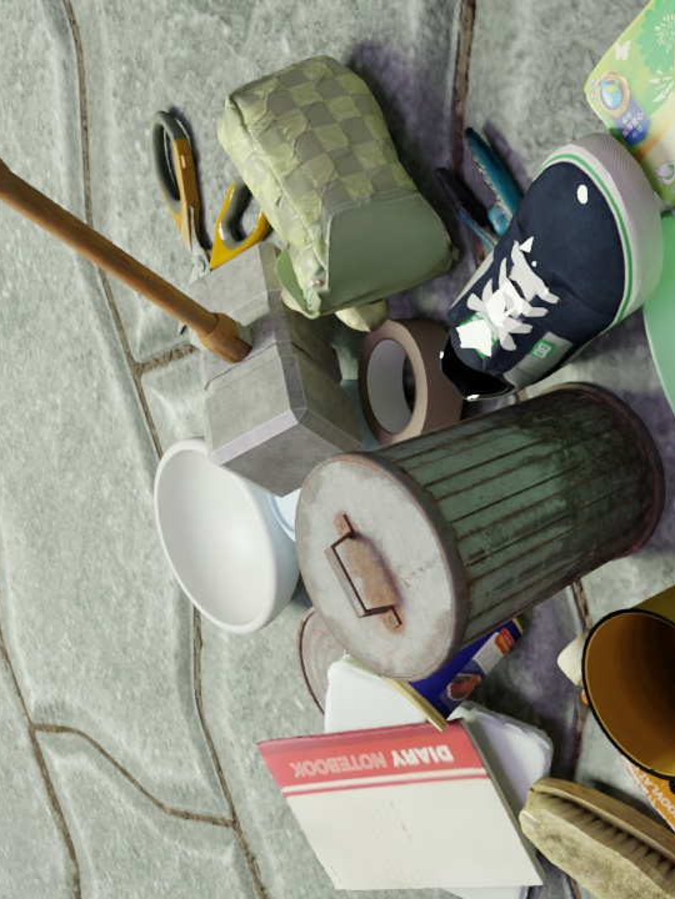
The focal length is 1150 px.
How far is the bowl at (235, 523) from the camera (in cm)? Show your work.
Opposite edges: (176, 443), (266, 625)
Physical size ≈ 17.8 cm
Apparent size = √((266 − 176)² + (625 − 443)²) = 203 px
Depth = focal length × physical size ÷ apparent size = 1150 × 17.8 ÷ 203 = 100.8 cm
